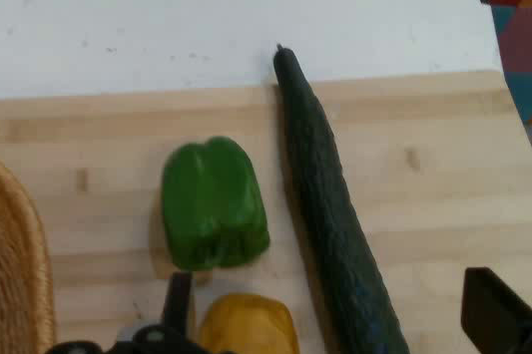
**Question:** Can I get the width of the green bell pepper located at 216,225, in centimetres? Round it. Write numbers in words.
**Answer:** six centimetres

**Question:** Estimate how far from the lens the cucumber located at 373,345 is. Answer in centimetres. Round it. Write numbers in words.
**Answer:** thirty-six centimetres

